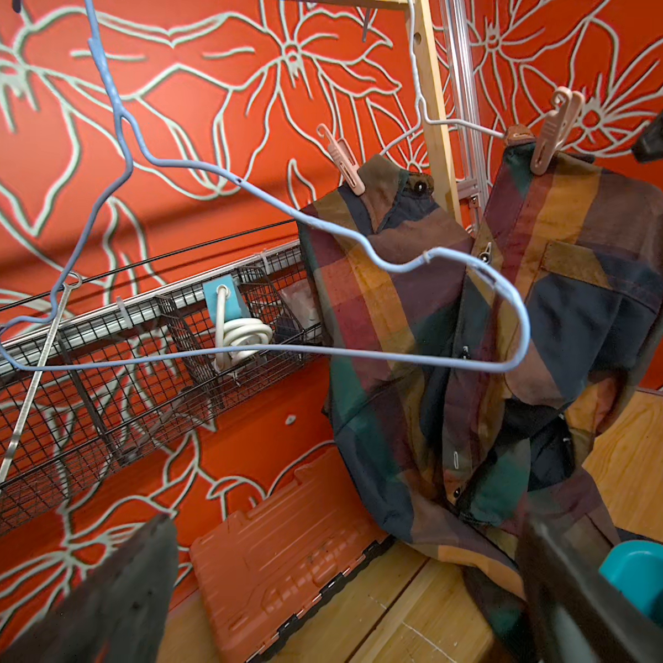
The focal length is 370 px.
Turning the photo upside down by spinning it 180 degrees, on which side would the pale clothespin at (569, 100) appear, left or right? left
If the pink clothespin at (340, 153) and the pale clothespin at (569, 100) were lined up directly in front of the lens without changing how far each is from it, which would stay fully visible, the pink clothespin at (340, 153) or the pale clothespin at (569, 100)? the pale clothespin
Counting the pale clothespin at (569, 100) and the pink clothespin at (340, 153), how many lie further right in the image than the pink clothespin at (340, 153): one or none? one
